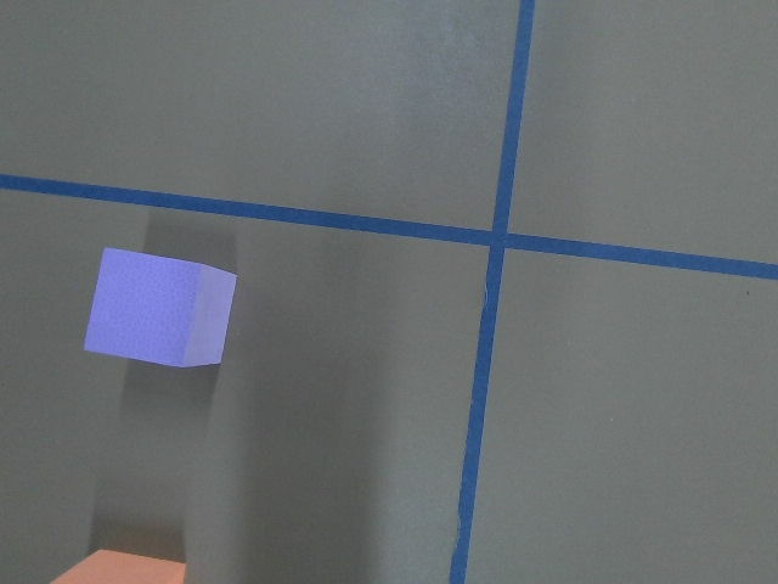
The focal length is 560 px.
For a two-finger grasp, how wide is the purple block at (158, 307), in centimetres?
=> 8
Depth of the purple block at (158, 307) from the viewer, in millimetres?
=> 322
